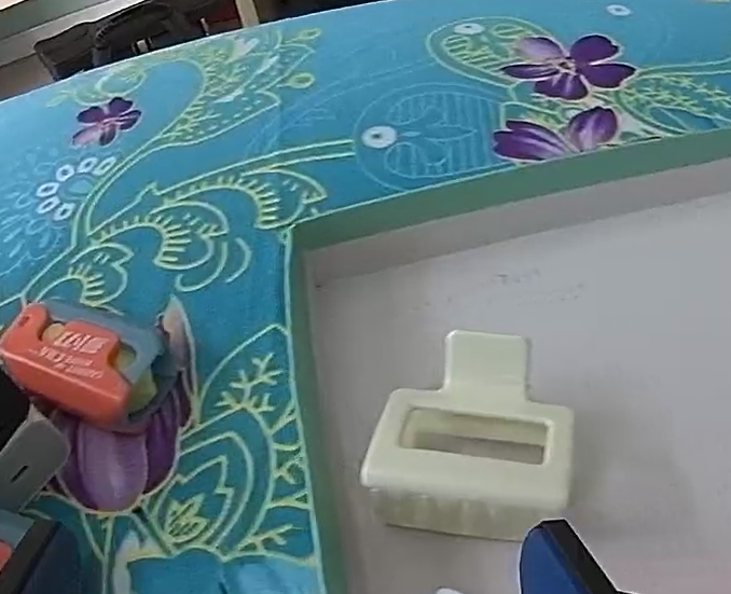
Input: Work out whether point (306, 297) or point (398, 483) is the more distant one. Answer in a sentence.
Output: Out of point (306, 297) and point (398, 483), the one further from the camera is point (306, 297).
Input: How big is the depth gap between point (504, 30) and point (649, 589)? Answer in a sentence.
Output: Along the depth axis, point (504, 30) lies beyond point (649, 589) by 18.4 centimeters.
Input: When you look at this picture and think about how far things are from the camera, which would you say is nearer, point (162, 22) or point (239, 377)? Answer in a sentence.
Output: Between point (162, 22) and point (239, 377), the one closer to the camera is point (239, 377).
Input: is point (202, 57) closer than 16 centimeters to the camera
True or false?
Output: false
